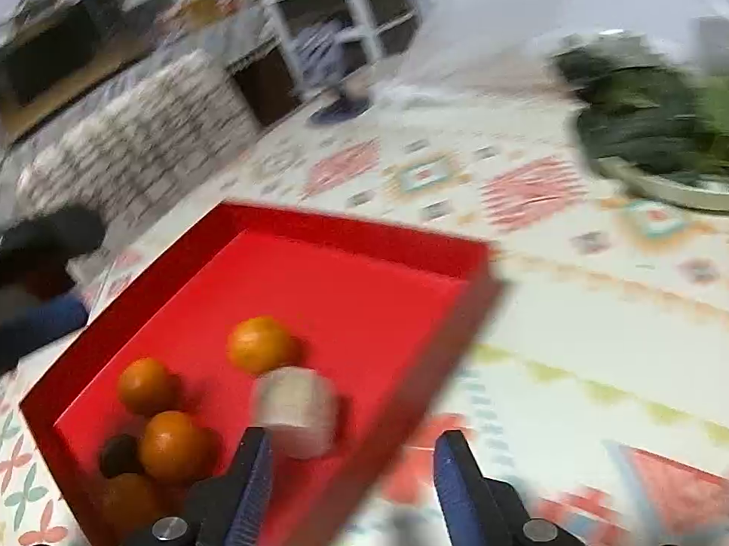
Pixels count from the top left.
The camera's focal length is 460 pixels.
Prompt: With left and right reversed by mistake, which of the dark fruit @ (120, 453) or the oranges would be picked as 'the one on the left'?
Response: the oranges

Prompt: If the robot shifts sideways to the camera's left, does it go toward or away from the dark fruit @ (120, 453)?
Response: toward

